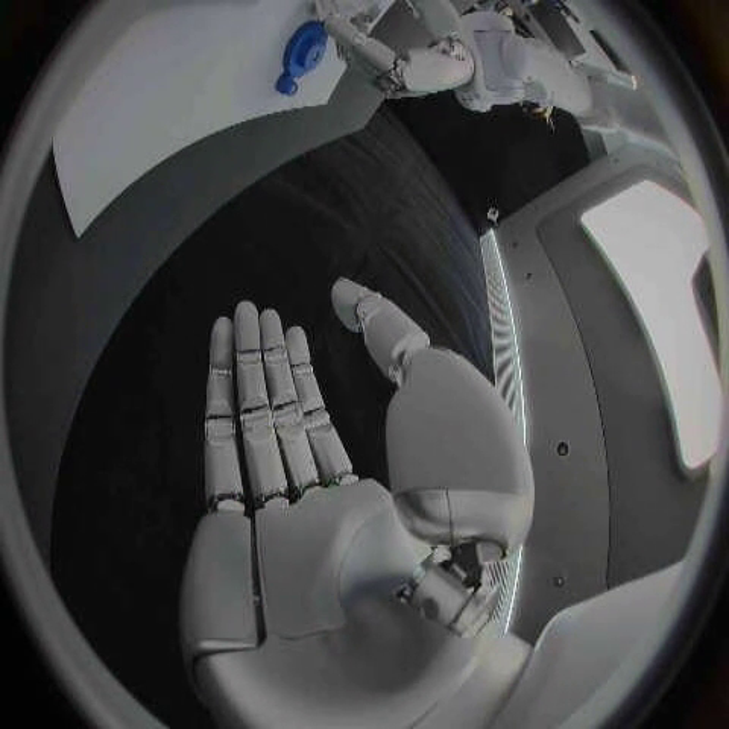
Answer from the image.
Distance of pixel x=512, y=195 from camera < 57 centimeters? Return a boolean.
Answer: false
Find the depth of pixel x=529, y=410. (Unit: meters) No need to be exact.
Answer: Close to 1.01 meters.
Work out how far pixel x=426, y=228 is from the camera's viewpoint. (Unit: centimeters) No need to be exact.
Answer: Close to 109 centimeters.
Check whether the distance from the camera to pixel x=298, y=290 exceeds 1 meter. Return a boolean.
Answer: false
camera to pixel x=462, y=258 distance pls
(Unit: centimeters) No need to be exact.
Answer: 132 centimeters, roughly.
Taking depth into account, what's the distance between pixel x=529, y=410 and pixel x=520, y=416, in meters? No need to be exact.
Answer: I get 0.07 meters.
